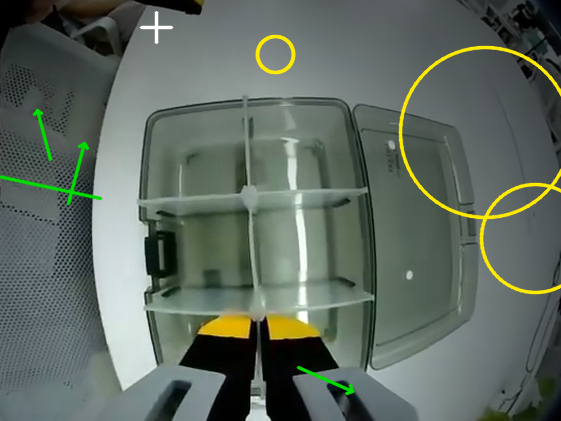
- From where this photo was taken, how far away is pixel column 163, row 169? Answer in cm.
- approx. 12.3 centimetres
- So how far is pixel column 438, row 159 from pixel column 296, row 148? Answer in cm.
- approx. 11.3 centimetres
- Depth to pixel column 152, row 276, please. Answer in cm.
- approx. 9.7 centimetres
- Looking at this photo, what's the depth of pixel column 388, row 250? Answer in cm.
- approx. 12.6 centimetres
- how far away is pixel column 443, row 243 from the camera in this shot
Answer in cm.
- approx. 13.0 centimetres
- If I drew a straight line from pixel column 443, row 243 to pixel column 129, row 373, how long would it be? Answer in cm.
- approx. 27.3 centimetres
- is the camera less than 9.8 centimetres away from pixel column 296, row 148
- nope
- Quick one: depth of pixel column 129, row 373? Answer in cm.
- approx. 12.0 centimetres
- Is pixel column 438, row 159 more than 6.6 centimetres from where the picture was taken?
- yep
